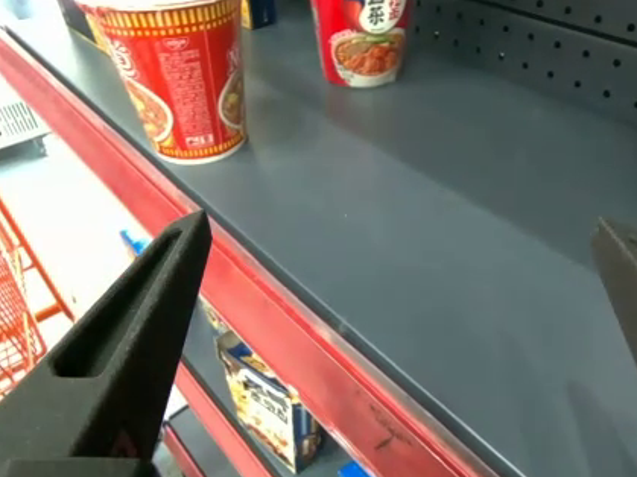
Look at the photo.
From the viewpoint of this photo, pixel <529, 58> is 444 millimeters away.
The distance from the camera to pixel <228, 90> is 354 millimeters.
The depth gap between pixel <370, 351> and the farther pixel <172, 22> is 50 millimeters.
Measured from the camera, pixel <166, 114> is 353 millimeters away.
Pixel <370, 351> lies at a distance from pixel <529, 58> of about 339 millimeters.
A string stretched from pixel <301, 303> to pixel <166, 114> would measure 168 millimeters.
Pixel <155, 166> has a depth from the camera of 393 millimeters.
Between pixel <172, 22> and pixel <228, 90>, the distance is 60 millimeters.
